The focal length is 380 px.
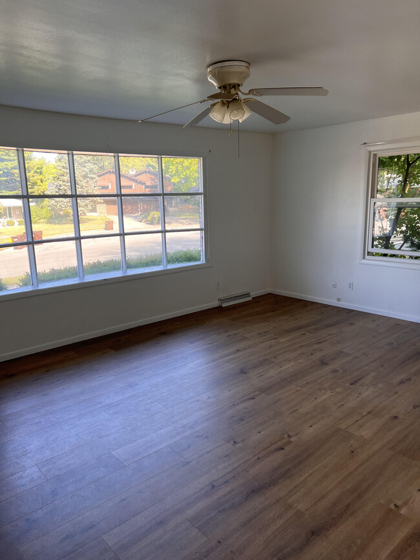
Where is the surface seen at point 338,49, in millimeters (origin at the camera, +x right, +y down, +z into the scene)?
(825, -1476, 2457)

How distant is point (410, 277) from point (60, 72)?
4342mm

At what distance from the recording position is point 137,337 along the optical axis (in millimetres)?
4566

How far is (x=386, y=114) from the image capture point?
4.54 metres

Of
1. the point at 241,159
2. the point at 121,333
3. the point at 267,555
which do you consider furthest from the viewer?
the point at 241,159

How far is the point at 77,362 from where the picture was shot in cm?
392

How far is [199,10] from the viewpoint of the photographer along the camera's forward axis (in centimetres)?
189

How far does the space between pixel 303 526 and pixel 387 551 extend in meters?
0.37

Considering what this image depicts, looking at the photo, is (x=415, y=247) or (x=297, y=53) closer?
(x=297, y=53)

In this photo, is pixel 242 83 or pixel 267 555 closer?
pixel 267 555

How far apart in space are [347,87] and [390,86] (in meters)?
0.38

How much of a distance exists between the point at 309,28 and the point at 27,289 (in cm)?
350

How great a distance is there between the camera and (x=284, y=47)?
7.80 feet

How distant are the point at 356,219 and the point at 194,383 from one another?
3283 mm

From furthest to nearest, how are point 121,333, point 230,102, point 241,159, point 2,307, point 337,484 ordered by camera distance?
point 241,159 → point 121,333 → point 2,307 → point 230,102 → point 337,484

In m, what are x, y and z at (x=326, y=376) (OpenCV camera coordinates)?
(1.05, 0.87, 3.46)

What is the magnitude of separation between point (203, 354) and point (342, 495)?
2146 mm

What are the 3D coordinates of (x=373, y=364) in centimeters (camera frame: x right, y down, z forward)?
(157, 81, 369)

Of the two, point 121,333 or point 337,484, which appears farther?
point 121,333

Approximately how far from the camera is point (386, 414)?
2.84 meters

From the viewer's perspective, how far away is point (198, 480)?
7.25 feet

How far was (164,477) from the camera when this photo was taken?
2244 mm

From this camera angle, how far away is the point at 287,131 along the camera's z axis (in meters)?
5.75
